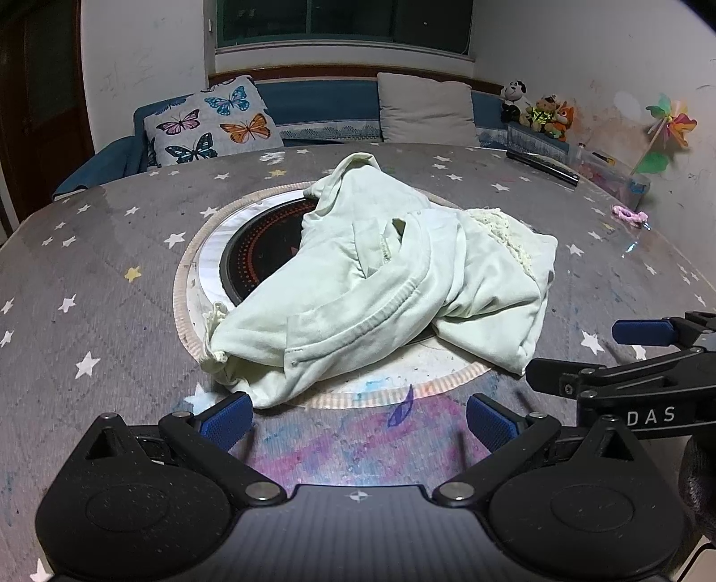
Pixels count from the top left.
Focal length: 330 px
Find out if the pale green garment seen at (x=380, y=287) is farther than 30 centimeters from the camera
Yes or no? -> no
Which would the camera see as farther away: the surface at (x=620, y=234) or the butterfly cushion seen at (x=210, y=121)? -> The more distant is the butterfly cushion seen at (x=210, y=121).
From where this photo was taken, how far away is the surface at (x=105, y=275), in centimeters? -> Looks like 25.0 centimeters.
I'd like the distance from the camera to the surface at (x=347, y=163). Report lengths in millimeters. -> The camera is 347 millimeters from the surface at (x=347, y=163).
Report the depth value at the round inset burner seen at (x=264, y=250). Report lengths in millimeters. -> 289 millimeters from the camera.
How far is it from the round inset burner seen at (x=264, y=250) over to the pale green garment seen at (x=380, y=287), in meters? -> Somewhere around 0.147 meters.
